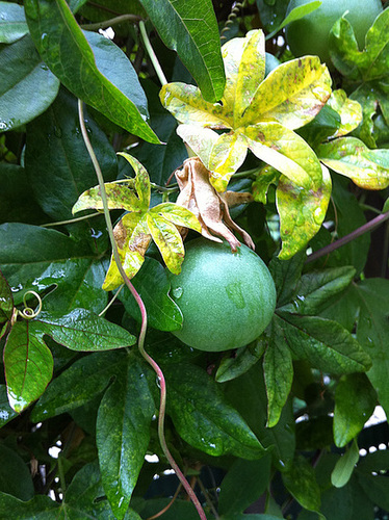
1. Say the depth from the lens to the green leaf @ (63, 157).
43.4 cm or so.
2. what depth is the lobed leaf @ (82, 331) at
It's roughly 39.9 cm from the lens.
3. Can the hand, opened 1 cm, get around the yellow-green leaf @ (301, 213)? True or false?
False
